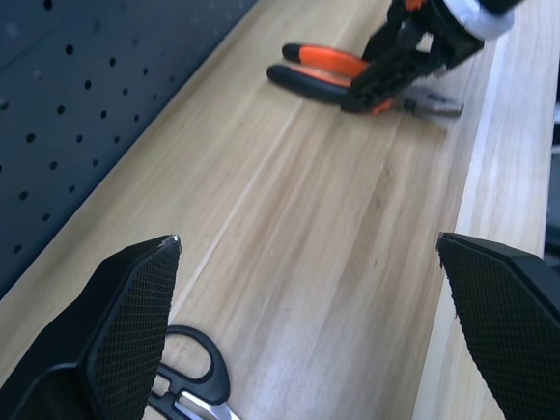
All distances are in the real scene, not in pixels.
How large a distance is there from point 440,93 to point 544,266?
28.6 centimetres

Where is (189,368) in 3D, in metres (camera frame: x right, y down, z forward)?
(-0.049, 0.086, 0.207)

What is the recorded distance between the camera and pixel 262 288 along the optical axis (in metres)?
0.235

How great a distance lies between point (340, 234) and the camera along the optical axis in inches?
10.04

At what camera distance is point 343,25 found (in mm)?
377

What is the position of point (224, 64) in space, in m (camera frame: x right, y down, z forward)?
(-0.050, -0.132, 0.344)

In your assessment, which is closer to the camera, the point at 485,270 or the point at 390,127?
the point at 485,270

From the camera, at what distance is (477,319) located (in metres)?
0.085

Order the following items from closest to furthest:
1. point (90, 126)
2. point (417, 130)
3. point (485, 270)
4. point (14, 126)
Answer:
point (485, 270)
point (14, 126)
point (90, 126)
point (417, 130)

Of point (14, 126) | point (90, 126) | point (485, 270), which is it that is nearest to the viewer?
point (485, 270)

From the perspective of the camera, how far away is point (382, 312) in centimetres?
22.9

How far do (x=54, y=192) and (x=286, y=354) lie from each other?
6.76 inches

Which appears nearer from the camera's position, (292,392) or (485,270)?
(485,270)

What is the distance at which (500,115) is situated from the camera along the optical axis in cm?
31.3

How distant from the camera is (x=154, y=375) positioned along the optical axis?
81 millimetres

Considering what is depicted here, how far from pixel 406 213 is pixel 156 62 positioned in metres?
0.212

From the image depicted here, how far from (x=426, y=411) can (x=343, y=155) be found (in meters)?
0.175

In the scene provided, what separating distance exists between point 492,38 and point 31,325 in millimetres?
318

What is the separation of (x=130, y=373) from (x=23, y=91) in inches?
7.07

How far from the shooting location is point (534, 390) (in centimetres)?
6.5

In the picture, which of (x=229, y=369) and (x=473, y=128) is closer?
(x=229, y=369)

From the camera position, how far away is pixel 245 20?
38.2 cm

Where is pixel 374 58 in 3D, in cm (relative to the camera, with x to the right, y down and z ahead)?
(7.1, -11.5, 29.0)
